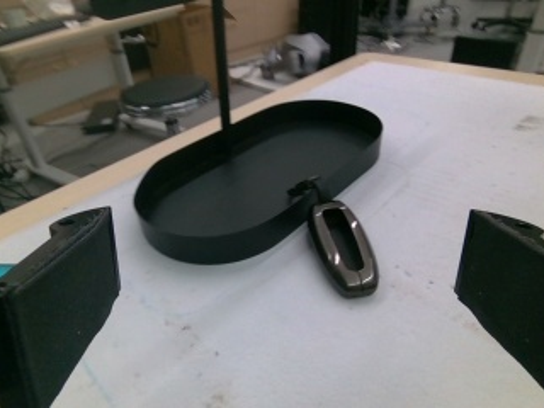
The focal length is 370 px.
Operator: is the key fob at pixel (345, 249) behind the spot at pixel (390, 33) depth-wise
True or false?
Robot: False
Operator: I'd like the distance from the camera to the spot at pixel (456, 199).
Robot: Roughly 0.35 m
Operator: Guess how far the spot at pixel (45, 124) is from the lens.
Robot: Roughly 2.23 m
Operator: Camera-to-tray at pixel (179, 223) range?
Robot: Roughly 0.34 m
